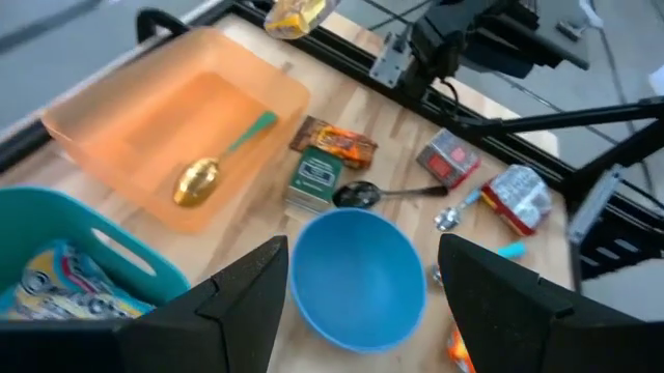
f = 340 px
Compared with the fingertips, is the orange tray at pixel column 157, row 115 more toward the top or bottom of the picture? Top
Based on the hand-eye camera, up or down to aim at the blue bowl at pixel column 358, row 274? Down
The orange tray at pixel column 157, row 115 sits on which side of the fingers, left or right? Left
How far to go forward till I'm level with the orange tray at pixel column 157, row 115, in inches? 14.1 inches
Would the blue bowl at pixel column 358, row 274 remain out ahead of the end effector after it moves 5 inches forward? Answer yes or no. Yes
